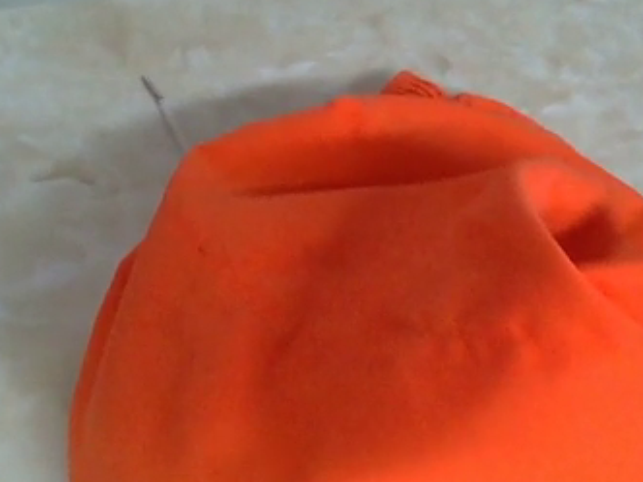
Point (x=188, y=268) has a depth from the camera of 27.4 centimetres.
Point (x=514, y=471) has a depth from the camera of 20.7 centimetres.
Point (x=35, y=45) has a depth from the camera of 40.7 centimetres.
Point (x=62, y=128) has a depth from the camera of 38.4 centimetres.
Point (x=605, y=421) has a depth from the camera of 20.7 centimetres.
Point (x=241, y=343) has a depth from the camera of 25.2 centimetres.
